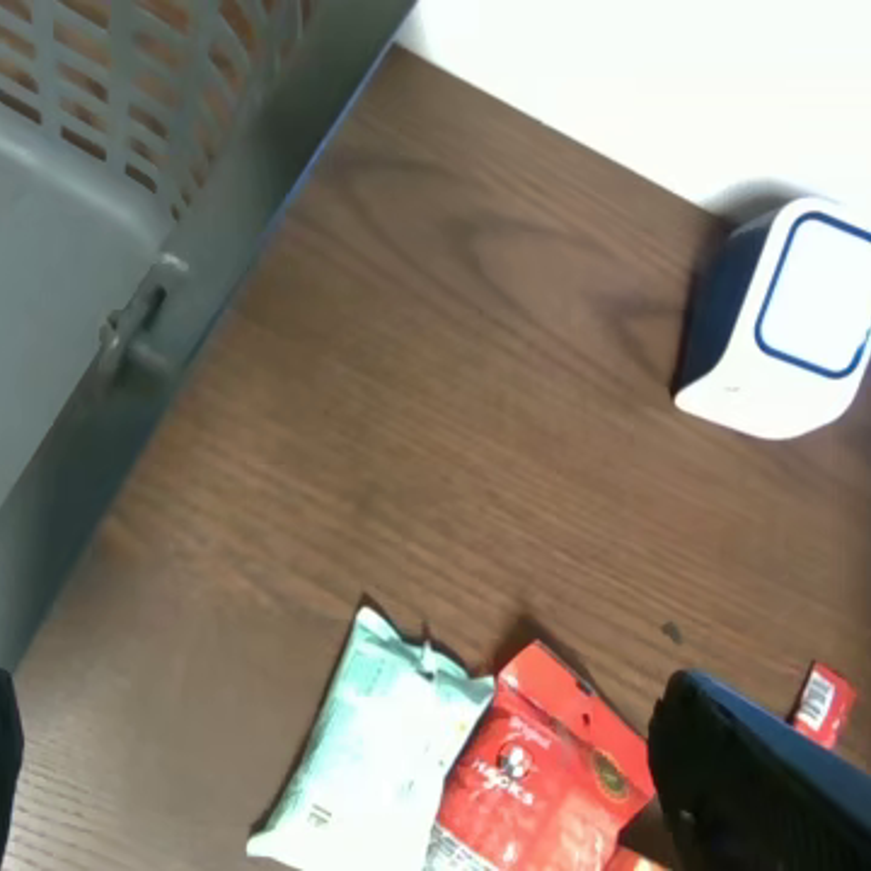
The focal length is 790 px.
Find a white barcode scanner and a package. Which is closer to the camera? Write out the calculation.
White barcode scanner: at (794, 291), depth: about 44.3 cm
Package: at (354, 814), depth: about 38.1 cm
Comparison: 38.1 < 44.3
Closer: package
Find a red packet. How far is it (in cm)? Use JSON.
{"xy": [826, 698], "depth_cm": 48.4}
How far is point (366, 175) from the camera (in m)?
0.477
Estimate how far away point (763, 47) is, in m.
0.409
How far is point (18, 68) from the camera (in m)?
0.362
